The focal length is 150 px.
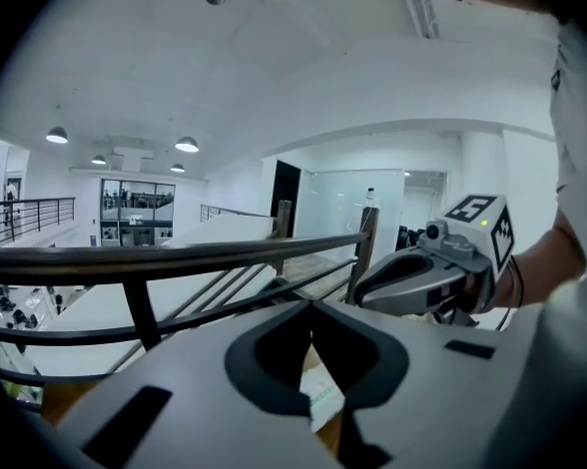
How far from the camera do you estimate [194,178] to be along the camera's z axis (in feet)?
18.725

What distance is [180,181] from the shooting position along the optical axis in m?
5.484

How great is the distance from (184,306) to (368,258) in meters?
2.210

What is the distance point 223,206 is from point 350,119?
14.478 ft

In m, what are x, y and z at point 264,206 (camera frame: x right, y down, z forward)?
(-0.662, -0.633, 3.299)

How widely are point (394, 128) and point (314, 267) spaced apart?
302.0 cm

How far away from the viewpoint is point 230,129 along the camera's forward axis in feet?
11.414

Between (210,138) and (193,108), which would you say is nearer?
(193,108)

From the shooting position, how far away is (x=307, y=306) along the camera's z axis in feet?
0.340

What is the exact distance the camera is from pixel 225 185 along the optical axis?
4.563 m

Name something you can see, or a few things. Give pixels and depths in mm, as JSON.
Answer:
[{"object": "railing", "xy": [183, 258], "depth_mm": 334}]

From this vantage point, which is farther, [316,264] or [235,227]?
[316,264]

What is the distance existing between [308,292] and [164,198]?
6946mm

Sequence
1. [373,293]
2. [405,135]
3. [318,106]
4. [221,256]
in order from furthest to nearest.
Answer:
[405,135], [318,106], [221,256], [373,293]

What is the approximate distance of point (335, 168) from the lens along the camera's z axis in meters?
3.654

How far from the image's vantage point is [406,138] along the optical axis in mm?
2353

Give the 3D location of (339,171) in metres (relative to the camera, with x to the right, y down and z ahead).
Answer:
(1.198, -1.652, 3.599)

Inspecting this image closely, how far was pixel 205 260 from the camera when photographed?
37.7 centimetres
